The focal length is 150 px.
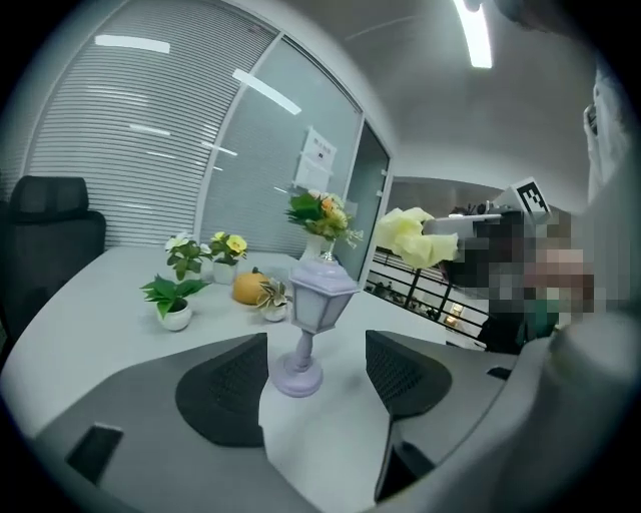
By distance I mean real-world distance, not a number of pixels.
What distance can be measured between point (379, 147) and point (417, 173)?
704mm

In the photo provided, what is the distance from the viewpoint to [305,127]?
90.6cm

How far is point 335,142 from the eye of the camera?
113.7 cm

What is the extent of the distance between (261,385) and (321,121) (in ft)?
4.843

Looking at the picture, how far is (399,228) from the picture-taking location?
0.165m

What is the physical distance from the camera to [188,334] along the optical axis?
0.643 feet

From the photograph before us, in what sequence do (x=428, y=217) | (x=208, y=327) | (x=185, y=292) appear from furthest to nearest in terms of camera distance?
(x=208, y=327)
(x=185, y=292)
(x=428, y=217)

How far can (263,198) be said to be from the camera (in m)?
0.882

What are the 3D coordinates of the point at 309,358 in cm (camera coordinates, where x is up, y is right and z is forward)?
(-14.0, -1.6, 18.8)

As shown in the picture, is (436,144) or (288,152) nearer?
(288,152)

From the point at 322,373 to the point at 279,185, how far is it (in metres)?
1.021

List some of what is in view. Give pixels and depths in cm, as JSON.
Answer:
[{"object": "lamp", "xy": [313, 321], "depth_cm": 15.1}]

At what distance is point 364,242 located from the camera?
2256mm

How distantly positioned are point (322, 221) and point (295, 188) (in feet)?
2.388

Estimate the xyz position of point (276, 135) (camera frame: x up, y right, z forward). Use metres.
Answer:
(0.787, -0.287, 0.793)

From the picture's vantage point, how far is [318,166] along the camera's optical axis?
3.584ft

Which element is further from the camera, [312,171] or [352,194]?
[352,194]

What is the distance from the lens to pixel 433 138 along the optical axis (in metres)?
1.711
